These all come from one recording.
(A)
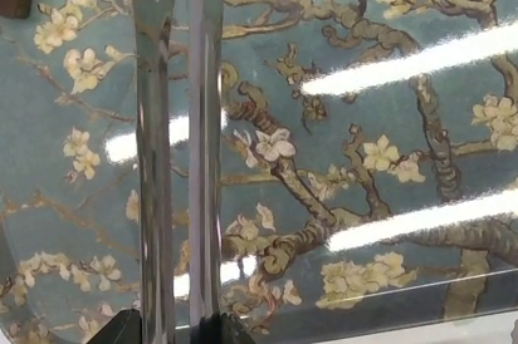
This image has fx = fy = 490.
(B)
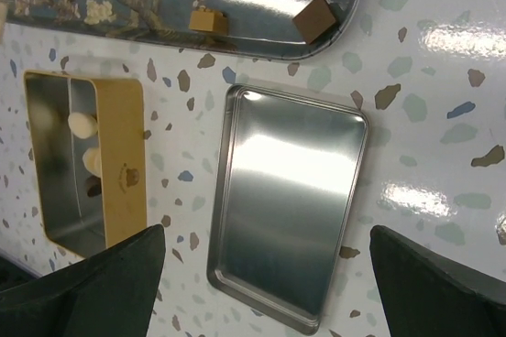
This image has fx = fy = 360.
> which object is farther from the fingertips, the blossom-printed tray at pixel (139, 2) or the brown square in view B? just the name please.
The blossom-printed tray.
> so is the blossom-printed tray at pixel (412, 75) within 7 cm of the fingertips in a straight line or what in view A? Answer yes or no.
No.
